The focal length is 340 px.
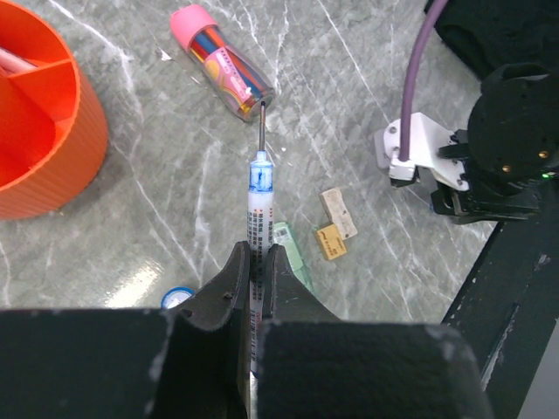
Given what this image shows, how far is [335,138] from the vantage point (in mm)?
391

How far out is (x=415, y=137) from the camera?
27.4 cm

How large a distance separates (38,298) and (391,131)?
0.329 m

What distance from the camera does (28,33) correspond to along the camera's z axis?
0.260 meters

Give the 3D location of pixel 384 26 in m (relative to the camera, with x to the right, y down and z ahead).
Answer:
(0.141, -0.245, 0.448)

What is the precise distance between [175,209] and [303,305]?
10.65 inches

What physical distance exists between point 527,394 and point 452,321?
0.375 feet

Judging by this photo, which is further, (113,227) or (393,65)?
(393,65)

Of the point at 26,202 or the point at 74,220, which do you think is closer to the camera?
the point at 26,202

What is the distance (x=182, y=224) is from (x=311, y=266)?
135mm

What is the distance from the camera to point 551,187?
1.488ft

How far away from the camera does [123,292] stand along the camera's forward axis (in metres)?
0.303

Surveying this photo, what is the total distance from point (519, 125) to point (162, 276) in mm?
293

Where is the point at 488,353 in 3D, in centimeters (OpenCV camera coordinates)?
(23.3, 15.8, 37.5)

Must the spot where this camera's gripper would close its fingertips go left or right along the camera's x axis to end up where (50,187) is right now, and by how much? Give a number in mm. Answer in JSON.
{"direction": "left", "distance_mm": 159}

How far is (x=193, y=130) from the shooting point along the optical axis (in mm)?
352

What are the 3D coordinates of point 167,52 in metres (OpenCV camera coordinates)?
(-0.119, -0.171, 0.364)

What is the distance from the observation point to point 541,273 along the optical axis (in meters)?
0.415

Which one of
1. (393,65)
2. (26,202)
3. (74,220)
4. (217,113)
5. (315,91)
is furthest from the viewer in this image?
(393,65)

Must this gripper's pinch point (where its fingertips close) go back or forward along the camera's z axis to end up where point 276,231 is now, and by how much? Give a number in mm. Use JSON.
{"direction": "forward", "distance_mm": 185}

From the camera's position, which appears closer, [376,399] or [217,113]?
[376,399]

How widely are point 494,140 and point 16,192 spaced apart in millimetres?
307

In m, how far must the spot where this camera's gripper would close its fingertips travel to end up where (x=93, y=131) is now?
0.195

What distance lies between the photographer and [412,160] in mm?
272

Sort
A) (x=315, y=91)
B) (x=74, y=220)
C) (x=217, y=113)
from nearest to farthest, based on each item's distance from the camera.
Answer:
(x=74, y=220)
(x=217, y=113)
(x=315, y=91)

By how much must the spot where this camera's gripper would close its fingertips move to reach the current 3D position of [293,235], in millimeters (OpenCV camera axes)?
(21, 6, 200)

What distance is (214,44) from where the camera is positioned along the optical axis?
33.6cm
